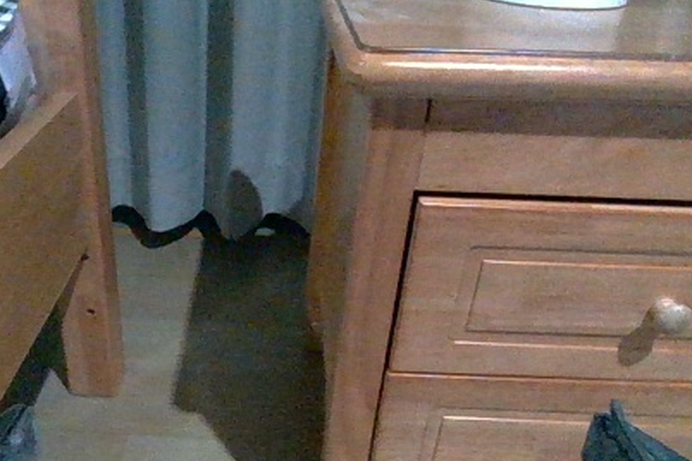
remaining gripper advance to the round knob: 12.2 in
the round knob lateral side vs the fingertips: Right
